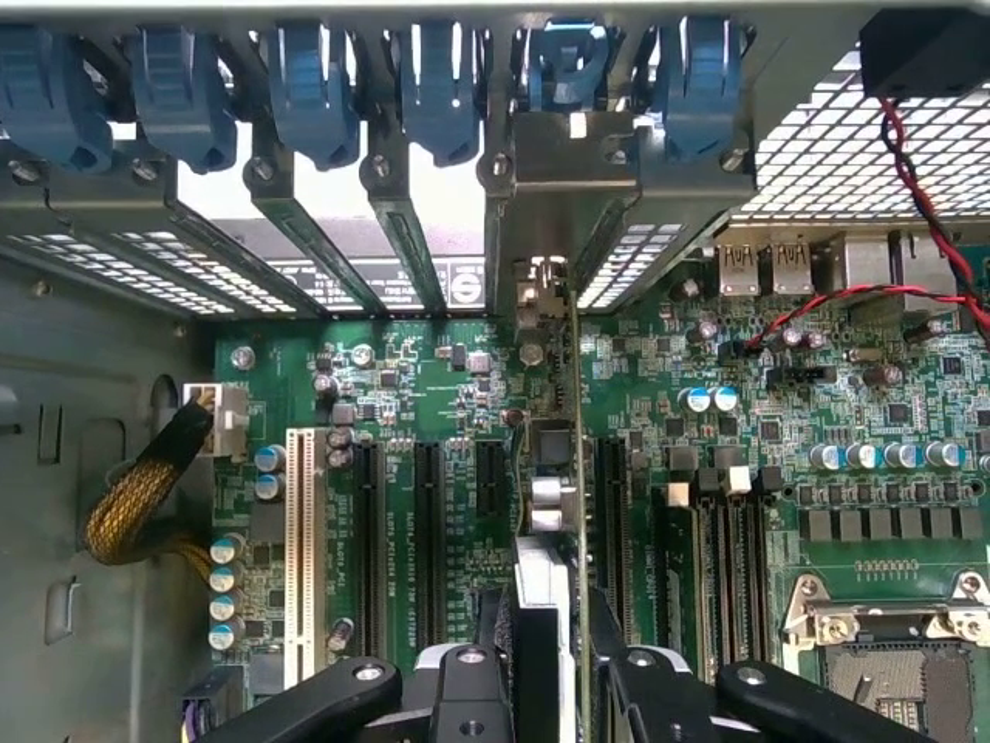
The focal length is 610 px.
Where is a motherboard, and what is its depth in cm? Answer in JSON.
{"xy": [785, 506], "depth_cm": 21.0}
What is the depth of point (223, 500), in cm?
20.7
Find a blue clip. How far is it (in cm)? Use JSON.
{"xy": [53, 112], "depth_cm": 9.1}
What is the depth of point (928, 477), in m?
0.211
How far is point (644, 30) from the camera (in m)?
0.093
